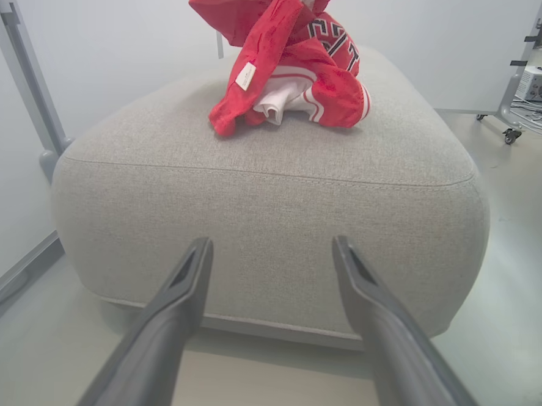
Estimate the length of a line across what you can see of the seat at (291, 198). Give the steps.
Real size ≈ 52.1 cm
Endpoints: (51, 205), (486, 193)
Size in the image = sqrt((486 - 51)^2 + (205 - 193)^2) = 435 px
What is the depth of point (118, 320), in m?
0.559
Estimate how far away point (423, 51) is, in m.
1.192
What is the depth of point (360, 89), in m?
0.314
